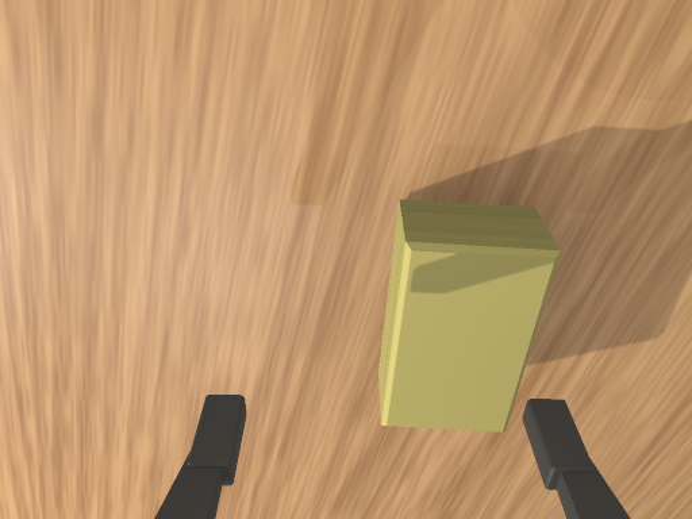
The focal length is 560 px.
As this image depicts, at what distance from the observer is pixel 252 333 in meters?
0.176

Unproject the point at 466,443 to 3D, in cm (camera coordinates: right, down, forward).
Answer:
(4.4, 6.7, 20.2)

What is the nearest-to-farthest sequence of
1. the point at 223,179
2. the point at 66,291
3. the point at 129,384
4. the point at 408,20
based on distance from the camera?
1. the point at 408,20
2. the point at 223,179
3. the point at 66,291
4. the point at 129,384

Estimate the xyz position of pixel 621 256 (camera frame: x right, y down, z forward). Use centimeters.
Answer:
(7.8, -0.1, 15.9)

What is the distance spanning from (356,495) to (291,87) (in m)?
0.159

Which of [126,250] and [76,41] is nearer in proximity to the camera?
[76,41]

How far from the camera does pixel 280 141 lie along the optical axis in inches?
5.60

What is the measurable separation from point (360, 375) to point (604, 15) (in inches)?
4.83

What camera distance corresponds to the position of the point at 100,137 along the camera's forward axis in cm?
14.3

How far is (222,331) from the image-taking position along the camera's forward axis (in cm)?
17.6

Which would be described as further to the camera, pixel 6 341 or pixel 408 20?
pixel 6 341

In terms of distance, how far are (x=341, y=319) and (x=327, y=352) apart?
0.014m

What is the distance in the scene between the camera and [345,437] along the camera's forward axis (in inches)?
7.91

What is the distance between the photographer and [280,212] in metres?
0.153

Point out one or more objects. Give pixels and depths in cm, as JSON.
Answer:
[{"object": "block", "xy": [461, 312], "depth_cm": 13.8}]

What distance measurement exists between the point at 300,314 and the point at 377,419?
0.053m

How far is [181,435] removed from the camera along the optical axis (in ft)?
0.662

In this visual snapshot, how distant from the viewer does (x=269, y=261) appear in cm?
16.2
